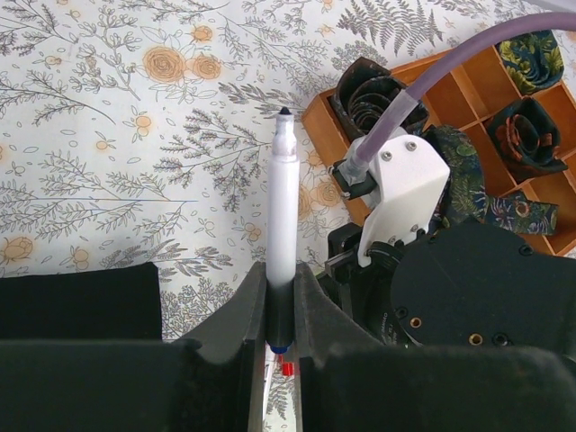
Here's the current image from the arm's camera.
How far into the scene is the surface at (436, 97), counting from the camera? Use a full sentence. -> From the viewpoint of this photo, the surface at (436, 97) is 460 millimetres away.
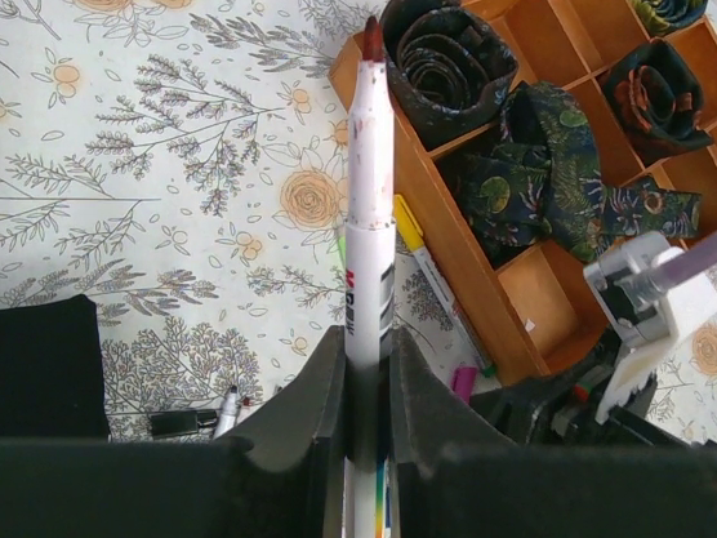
How far into the scene is the surface at (379, 133), counting from the camera? Use a full sentence. -> From the viewpoint of this photo, the surface at (379, 133) is 94 millimetres away.
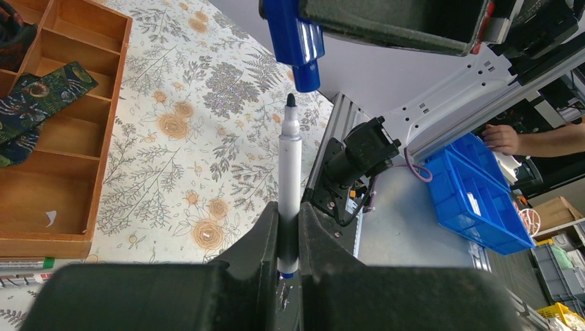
How far into the scene is the surface at (192, 223), counting from the camera? Use a full sentence. -> From the viewpoint of this photo, the surface at (192, 223) is 378 millimetres away.
